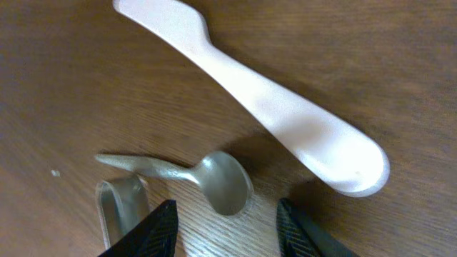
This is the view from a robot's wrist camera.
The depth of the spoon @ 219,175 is 12 cm.
